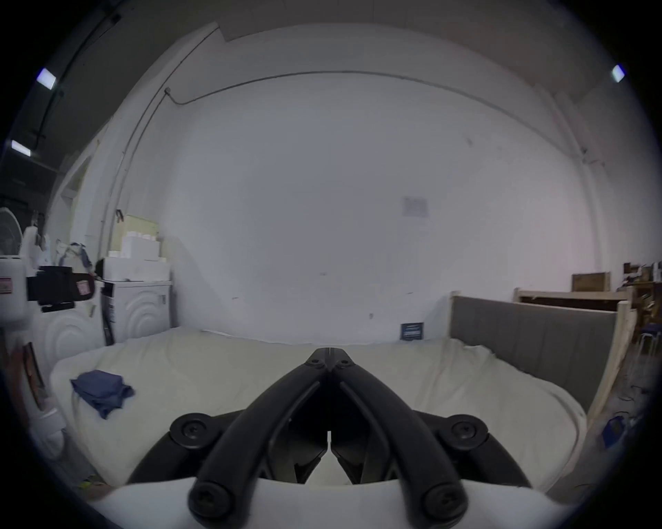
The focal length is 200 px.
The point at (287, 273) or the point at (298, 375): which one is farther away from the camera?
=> point at (287, 273)
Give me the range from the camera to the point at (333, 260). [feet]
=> 4.4
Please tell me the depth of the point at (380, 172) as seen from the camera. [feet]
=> 4.5
